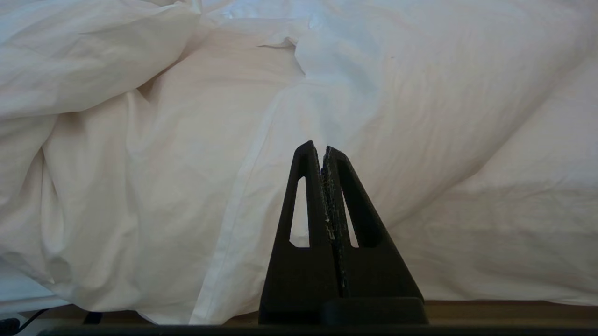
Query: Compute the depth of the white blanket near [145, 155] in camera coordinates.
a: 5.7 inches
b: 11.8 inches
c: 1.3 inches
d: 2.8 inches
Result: b: 11.8 inches
